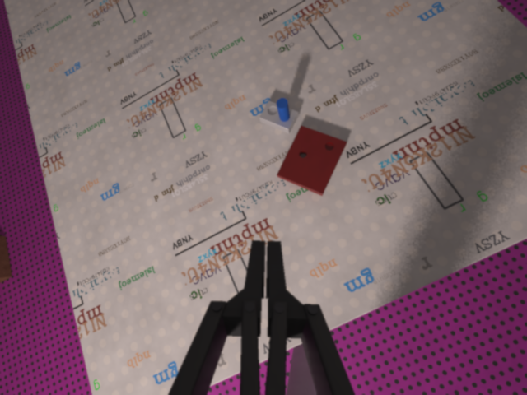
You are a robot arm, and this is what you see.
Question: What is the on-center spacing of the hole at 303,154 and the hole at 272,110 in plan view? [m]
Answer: 0.10

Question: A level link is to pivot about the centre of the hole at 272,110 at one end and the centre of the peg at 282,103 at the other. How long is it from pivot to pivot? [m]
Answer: 0.03

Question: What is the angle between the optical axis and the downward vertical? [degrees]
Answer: 16

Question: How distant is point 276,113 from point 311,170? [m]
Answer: 0.13

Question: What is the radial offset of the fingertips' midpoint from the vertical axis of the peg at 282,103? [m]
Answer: 0.23

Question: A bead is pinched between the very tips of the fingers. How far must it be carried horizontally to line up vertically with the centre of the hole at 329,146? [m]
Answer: 0.18

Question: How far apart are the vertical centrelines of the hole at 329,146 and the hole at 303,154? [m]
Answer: 0.05

